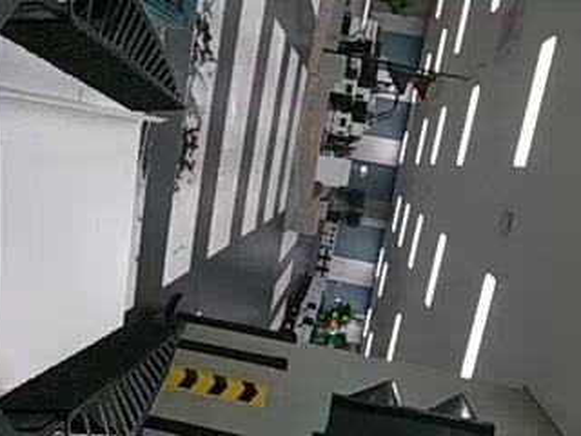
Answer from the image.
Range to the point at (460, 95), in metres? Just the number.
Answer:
7.005
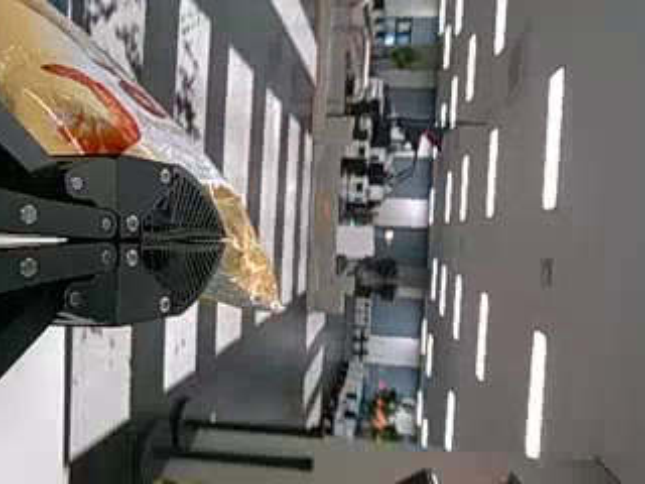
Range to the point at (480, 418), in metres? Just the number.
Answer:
6.020
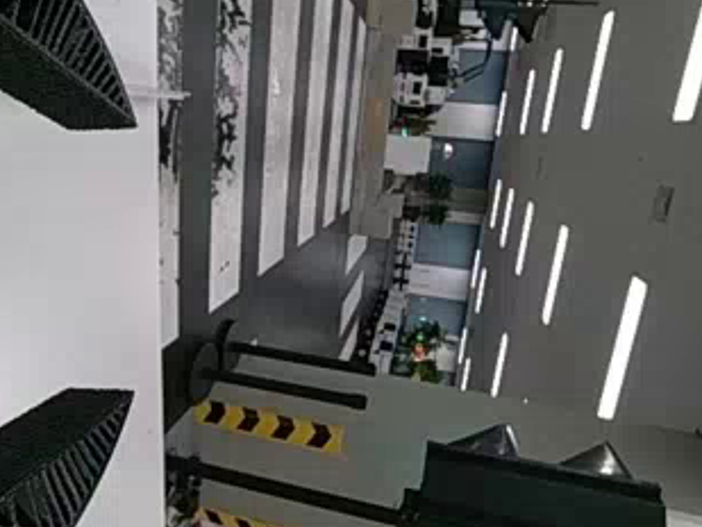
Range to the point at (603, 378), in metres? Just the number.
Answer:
4.392
